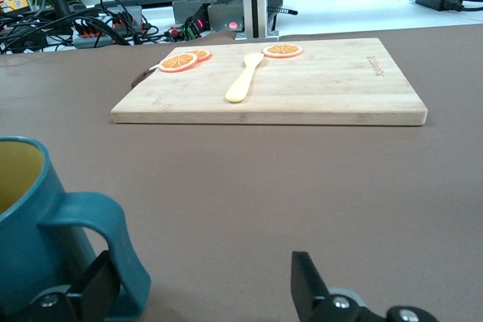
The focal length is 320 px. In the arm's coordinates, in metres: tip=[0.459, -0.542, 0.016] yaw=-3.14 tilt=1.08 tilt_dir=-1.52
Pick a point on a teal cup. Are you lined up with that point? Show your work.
Teal cup: at (25, 245)
Where the gripper would land, going straight down: (211, 298)
Error right in the image ≈ -0.058 m
Error up in the image ≈ -0.025 m (measured parallel to the ground, though from here the point appears above the landing spot)
Image right, in the arm's axes = (cos(yaw), sin(yaw)) = (cos(-3.14), sin(-3.14)) = (-1.000, -0.002)
Image up, in the arm's axes = (-sin(yaw), cos(yaw)) = (0.002, -1.000)
Move = error right × image right + error up × image up = -0.058 × (-1.000, -0.002) + (-0.025) × (0.002, -1.000) = (0.058, 0.025) m
Target = tip + move = (0.459, -0.542) + (0.058, 0.025) = (0.517, -0.517) m
Distance to move = √(0.058² + 0.025²) = 0.063 m
Lined up (within 0.02 m)? 0.063 ≥ 0.02, so no
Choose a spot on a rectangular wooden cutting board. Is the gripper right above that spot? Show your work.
Rectangular wooden cutting board: at (342, 82)
Where the gripper would land, going straight down: (211, 298)
Error right in the image ≈ 0.145 m
Error up in the image ≈ 0.240 m
Image right, in the arm's axes = (cos(yaw), sin(yaw)) = (cos(-3.14), sin(-3.14)) = (-1.000, -0.002)
Image up, in the arm's axes = (-sin(yaw), cos(yaw)) = (0.002, -1.000)
Move = error right × image right + error up × image up = 0.145 × (-1.000, -0.002) + 0.240 × (0.002, -1.000) = (-0.145, -0.240) m
Target = tip + move = (0.459, -0.542) + (-0.145, -0.240) = (0.314, -0.782) m
Distance to move = √((-0.145)² + (-0.240)²) = 0.280 m
Lined up (within 0.02 m)? 0.280 ≥ 0.02, so no
